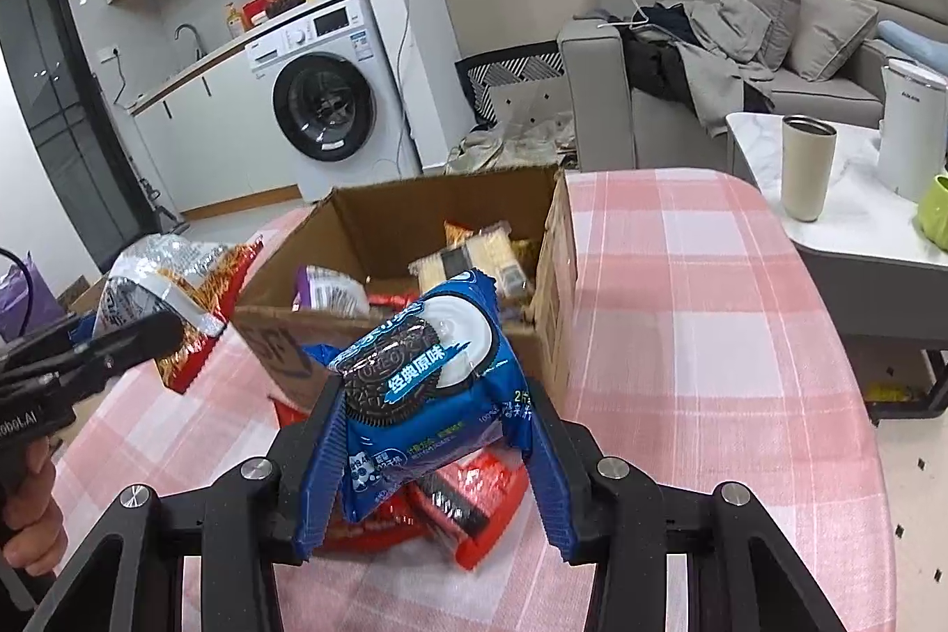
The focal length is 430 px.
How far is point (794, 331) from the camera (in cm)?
21.5
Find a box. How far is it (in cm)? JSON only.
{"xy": [364, 233], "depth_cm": 36.6}
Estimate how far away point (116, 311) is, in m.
0.177
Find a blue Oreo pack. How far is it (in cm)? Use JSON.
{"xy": [434, 384], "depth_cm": 10.4}
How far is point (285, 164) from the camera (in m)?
2.005
